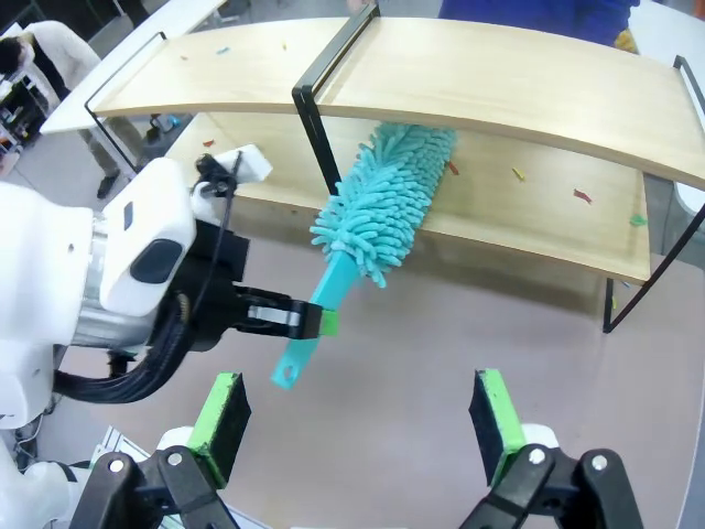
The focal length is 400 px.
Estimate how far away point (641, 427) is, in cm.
43.6
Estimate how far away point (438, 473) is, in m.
0.484
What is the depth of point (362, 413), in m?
0.546
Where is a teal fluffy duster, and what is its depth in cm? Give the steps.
Location: (386, 204)
Endpoints: (338, 191), (413, 234)
Size in pixels = sqrt((413 - 338)^2 + (234 - 191)^2) = 86 px
True size ≈ 9.0 cm
Depth = focal length * true size / size in pixels = 400 * 9.0 / 86 = 41.9 cm
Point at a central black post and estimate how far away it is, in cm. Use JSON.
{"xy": [318, 122], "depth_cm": 37.6}
